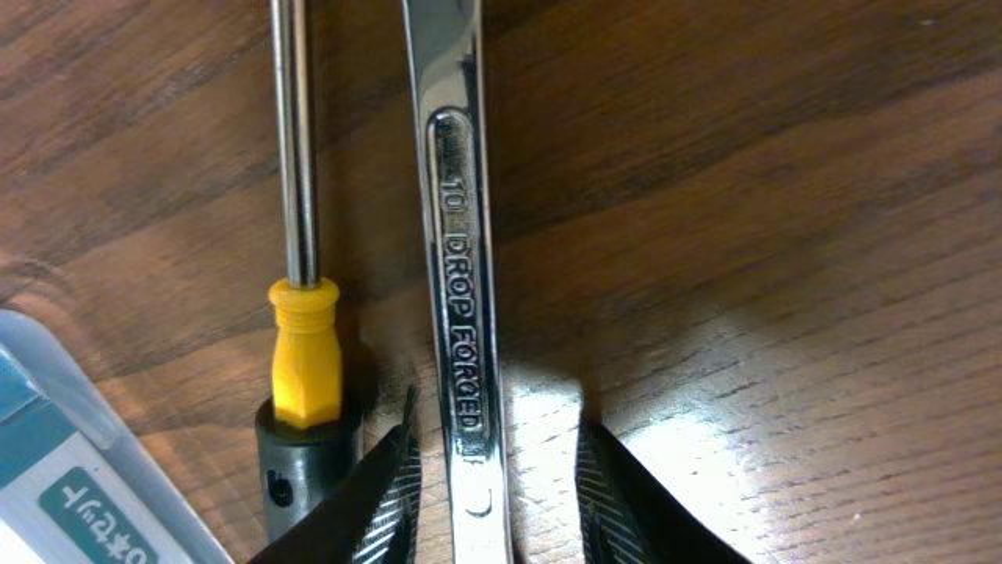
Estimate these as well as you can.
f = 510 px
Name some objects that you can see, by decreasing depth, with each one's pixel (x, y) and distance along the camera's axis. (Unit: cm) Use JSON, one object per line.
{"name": "clear plastic box", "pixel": [77, 484], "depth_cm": 9.8}
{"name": "yellow and black screwdriver", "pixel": [306, 433], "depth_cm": 8.4}
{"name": "silver metal wrench", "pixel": [443, 36], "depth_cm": 6.7}

